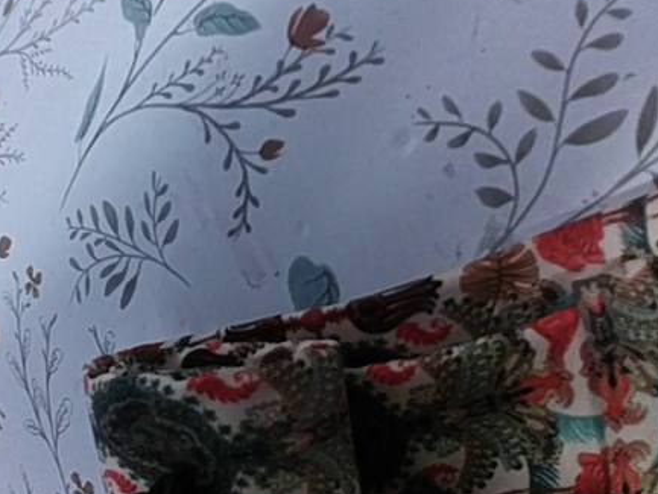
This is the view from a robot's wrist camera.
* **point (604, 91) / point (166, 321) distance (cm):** 11.7
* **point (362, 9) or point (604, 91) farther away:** point (362, 9)
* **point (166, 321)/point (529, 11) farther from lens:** point (166, 321)
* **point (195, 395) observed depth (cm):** 7.4
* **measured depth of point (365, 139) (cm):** 10.8
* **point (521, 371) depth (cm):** 8.4
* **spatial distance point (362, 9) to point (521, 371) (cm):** 8.3
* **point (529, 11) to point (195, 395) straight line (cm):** 9.4
